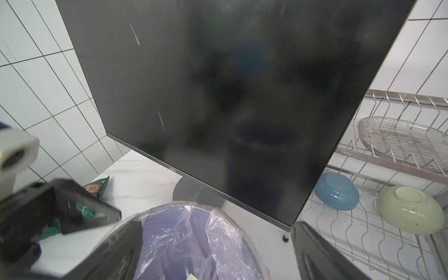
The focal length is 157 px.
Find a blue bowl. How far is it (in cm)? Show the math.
Location: (335, 191)
Endpoints: (330, 206), (346, 177)
Span in pixels = √((346 − 330)² + (206 − 177)²) = 33 px
Actual span ≈ 10.2 cm
Distance from the camera = focal length × actual span / span in pixels = 157 × 10.2 / 33 = 48.5 cm
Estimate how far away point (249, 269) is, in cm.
20.2
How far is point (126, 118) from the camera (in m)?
0.41
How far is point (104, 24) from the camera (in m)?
0.30
